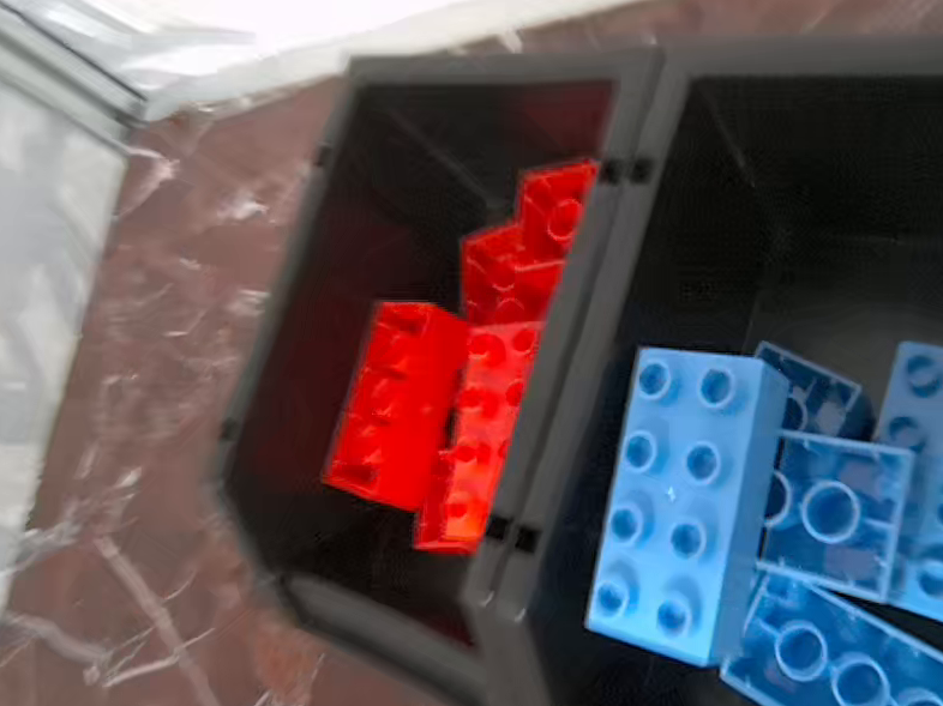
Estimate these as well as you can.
If the image is cropped to the columns between its right edge and the studs-up blue brick near column 709, row 403's center, is the flipped blue brick near column 884, row 698's center inside the crop? Answer: yes
One person says the studs-up blue brick near column 709, row 403 is left of the flipped blue brick near column 884, row 698 in the camera view; another says right. Which word did the mistaken person use: right or left? Answer: right
Scanning this photo from bottom to top, which of the flipped blue brick near column 884, row 698 or the studs-up blue brick near column 709, row 403 do you reach last? Answer: the studs-up blue brick
